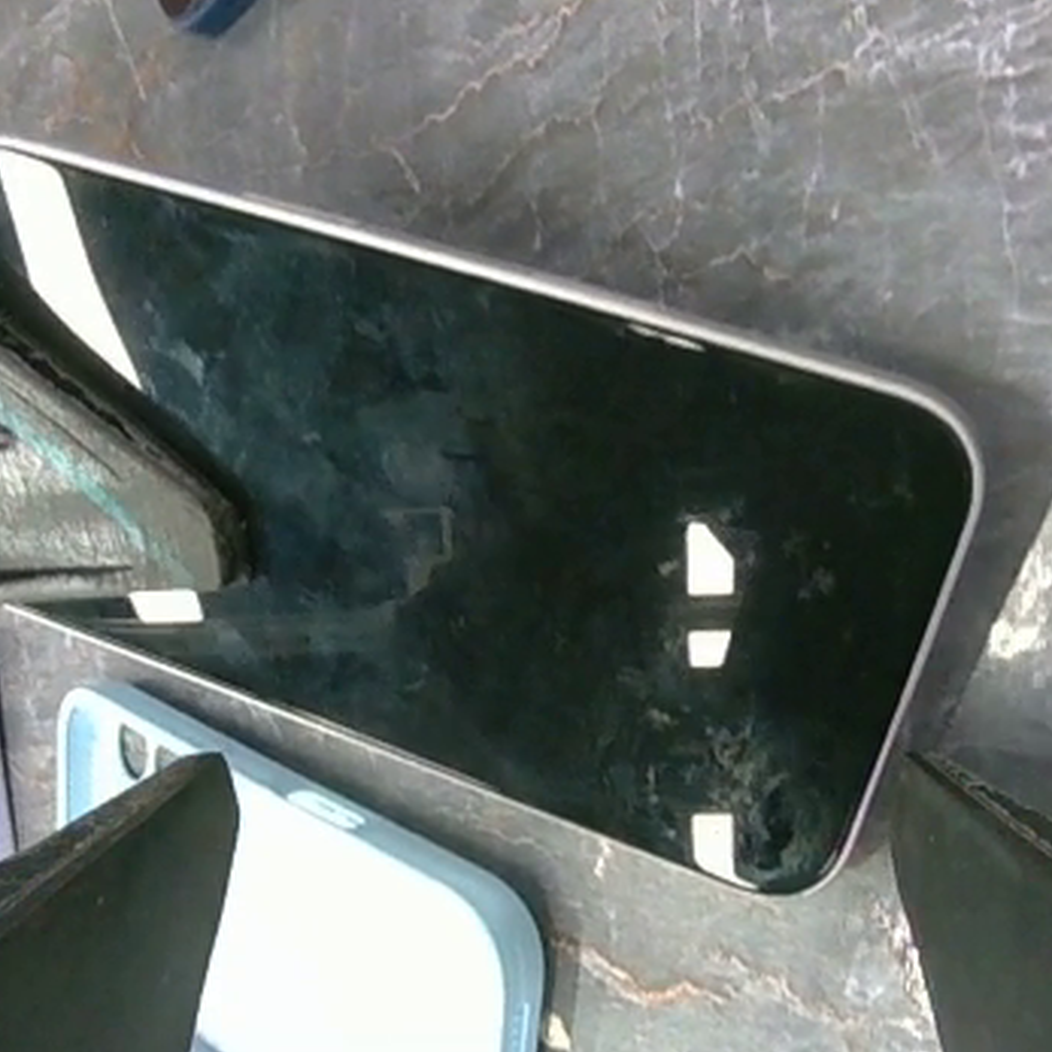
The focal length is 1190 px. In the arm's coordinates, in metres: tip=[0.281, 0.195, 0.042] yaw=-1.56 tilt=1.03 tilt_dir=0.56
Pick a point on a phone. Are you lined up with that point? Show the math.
Phone: pixel (607, 556)
Where the gripper would land, going straight down: (623, 771)
Gap right in the image ≈ 0.003 m
Gap up in the image ≈ 0.028 m
Image right, in the arm's axes = (cos(yaw), sin(yaw)) = (cos(-1.56), sin(-1.56)) = (0.011, -1.000)
Image up, in the arm's axes = (-sin(yaw), cos(yaw)) = (1.000, 0.011)
Move = gap right × image right + gap up × image up = 0.003 × (0.011, -1.000) + 0.028 × (1.000, 0.011) = (0.028, -0.003) m
Goal = tip + move = (0.281, 0.195) + (0.028, -0.003) = (0.309, 0.192) m
Length of the move = √(0.028² + (-0.003)²) = 0.028 m
Lined up (within 0.02 m)? 0.028 ≥ 0.02, so no
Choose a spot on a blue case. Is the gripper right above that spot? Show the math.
Blue case: pixel (374, 1001)
Where the gripper would land, going straight down: (623, 771)
Gap right in the image ≈ -0.077 m
Gap up in the image ≈ -0.055 m
Image right, in the arm's axes = (cos(yaw), sin(yaw)) = (cos(-1.56), sin(-1.56)) = (0.011, -1.000)
Image up, in the arm's axes = (-sin(yaw), cos(yaw)) = (1.000, 0.011)
Move = gap right × image right + gap up × image up = -0.077 × (0.011, -1.000) + (-0.055) × (1.000, 0.011) = (-0.056, 0.076) m
Goal = tip + move = (0.281, 0.195) + (-0.056, 0.076) = (0.225, 0.271) m
Length of the move = √((-0.056)² + 0.076²) = 0.094 m
Lined up (within 0.02 m)? 0.094 ≥ 0.02, so no
